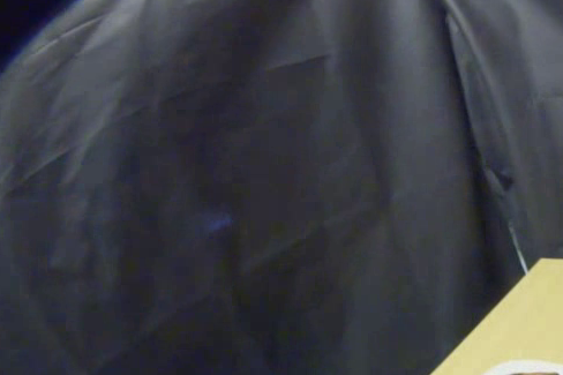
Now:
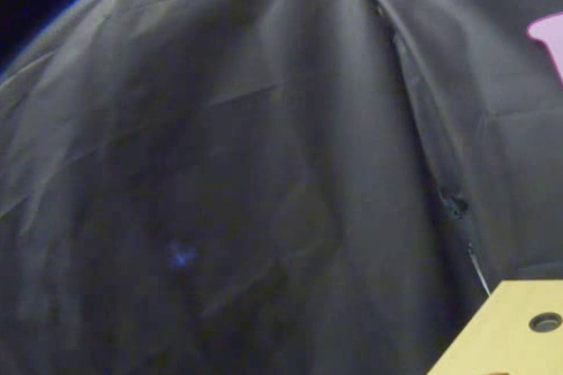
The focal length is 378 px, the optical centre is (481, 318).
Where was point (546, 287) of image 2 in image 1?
out of view
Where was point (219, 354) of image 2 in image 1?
[253, 313]
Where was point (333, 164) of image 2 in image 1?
[383, 134]
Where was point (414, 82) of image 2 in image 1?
[467, 60]
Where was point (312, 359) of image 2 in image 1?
[345, 324]
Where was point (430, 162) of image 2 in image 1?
[479, 138]
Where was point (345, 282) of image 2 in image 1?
[386, 249]
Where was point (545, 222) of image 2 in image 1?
out of view
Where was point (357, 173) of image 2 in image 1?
[405, 144]
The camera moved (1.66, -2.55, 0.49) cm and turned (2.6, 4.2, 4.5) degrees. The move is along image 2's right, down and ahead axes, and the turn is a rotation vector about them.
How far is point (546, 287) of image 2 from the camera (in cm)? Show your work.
Same point in image 1: out of view, so can't triangulate
Estimated depth: about 73.9 cm
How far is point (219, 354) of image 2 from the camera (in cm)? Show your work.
Same point in image 1: (253, 313)
Lens distortion: too large to triangulate
Estimated depth: about 59.3 cm
